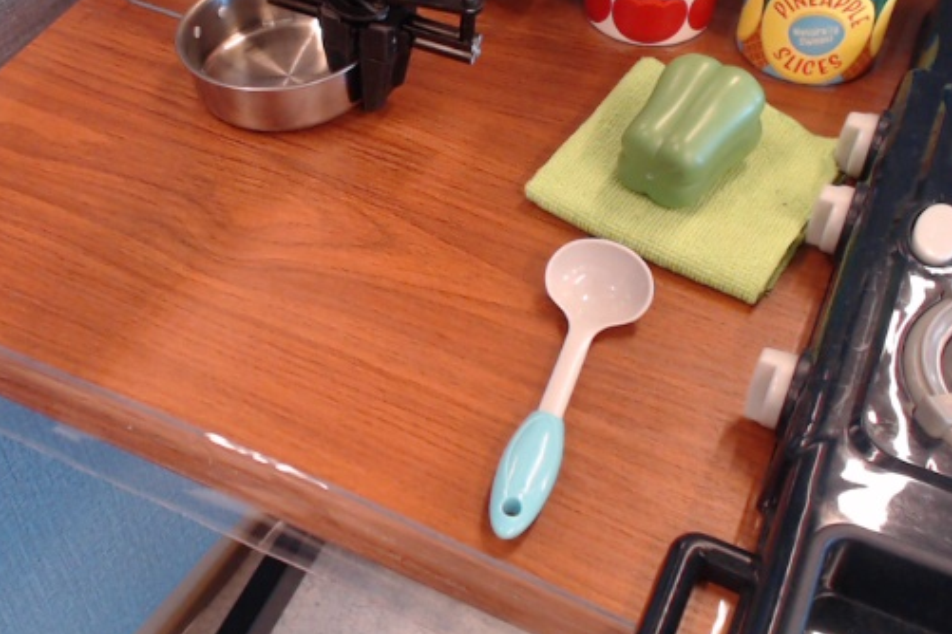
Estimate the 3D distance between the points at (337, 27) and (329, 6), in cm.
1.0
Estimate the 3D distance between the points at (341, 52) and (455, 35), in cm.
5.4
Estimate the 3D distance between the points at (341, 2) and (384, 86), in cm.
4.2
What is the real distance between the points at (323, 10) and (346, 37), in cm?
1.5
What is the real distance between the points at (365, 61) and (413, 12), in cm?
4.6
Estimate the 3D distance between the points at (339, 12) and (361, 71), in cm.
4.2
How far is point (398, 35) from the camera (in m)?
0.493
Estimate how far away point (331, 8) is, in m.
0.500
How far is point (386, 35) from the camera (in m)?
0.494
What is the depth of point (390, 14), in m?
0.495
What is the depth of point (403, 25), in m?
0.494
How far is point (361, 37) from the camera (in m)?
0.525
